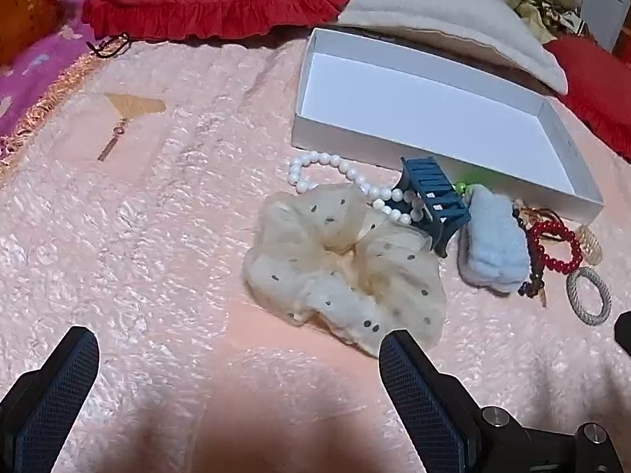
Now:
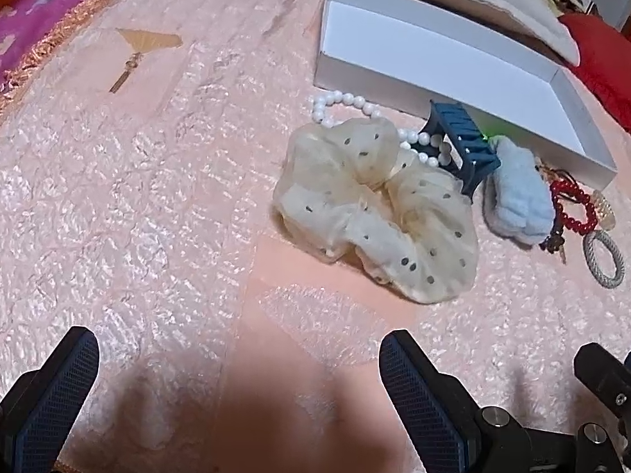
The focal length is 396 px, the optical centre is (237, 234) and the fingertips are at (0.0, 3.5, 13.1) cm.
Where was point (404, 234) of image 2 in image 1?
[368, 297]
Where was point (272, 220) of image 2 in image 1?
[244, 286]
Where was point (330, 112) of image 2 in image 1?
[306, 173]
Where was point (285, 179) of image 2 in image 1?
[255, 249]
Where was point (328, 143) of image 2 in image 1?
[296, 212]
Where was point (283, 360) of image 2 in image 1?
[251, 416]
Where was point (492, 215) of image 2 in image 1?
[465, 266]
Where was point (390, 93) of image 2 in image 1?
[366, 149]
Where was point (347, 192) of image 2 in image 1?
[312, 259]
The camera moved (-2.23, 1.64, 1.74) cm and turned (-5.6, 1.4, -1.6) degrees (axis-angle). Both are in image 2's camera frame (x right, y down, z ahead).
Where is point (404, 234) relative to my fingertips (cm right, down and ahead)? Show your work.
Same point in image 1: (368, 297)
Lens distortion: too large to triangulate
Depth ≈ 19.8 cm
Right of the camera ≈ 8.9 cm
Down from the camera ≈ 0.0 cm
Offset = (right, down, depth) − fingertips = (8.9, 0.0, 19.8) − (0.0, 3.5, 13.1) = (8.9, -3.5, 6.7) cm
Would the fingertips close on that exact spot? no
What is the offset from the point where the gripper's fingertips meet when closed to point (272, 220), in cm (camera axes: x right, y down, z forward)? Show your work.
Same point in image 1: (244, 286)
Lens distortion: small
Corrected for the turn = (244, 286) rotated by (5.6, -1.4, 1.6) degrees = (233, 247)
Shift in x = 233 − 272 = -39 px
Pixels from centre = 233 − 237 = -4 px
Depth = (focal length × move right − pixels from centre × move ahead) ÷ shift = (396 × (-2.23) − (-4) × 1.74) ÷ (-39) = (-883.08 − (-6.96)) ÷ (-39) = -876.12 ÷ (-39) = 22.5 cm
Right of the camera = (x − centre x) × depth ÷ focal length = (272 − 237) × 22.5 ÷ 396 = 2.0 cm
Down from the camera = (y − centre y) × depth ÷ focal length = (220 − 234) × 22.5 ÷ 396 = -0.8 cm
Offset = (right, down, depth) − fingertips = (2.0, -0.8, 22.5) − (0.0, 3.5, 13.1) = (2.0, -4.3, 9.4) cm
Would the fingertips close on that exact spot? no
